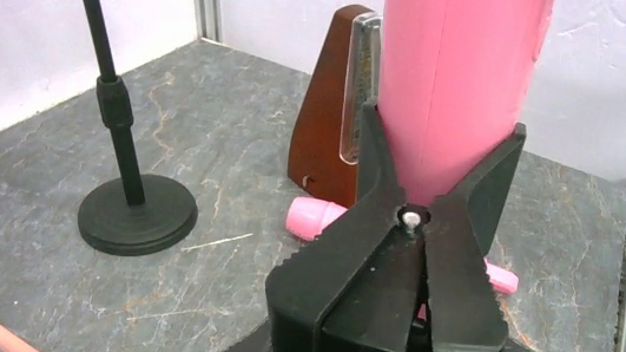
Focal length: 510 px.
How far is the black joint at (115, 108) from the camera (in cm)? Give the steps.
Physical size ≈ 3.8 cm
Opposite edges: (110, 82), (119, 128)
Apparent size = √((119 − 110)² + (128 − 82)²) = 47 px
Depth = focal length × physical size ÷ apparent size = 510 × 3.8 ÷ 47 = 41.2 cm
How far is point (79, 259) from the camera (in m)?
0.46
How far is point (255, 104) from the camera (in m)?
0.70
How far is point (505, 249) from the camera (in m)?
0.56
